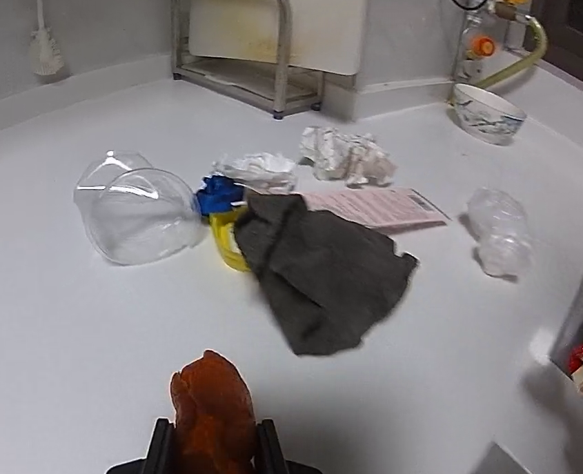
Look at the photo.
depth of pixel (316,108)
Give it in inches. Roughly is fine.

21 in.

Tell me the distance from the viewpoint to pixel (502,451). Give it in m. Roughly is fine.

0.20 m.

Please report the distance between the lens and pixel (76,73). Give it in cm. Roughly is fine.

49 cm.

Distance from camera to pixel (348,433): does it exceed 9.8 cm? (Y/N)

Y.

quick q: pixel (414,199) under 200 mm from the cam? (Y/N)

N.

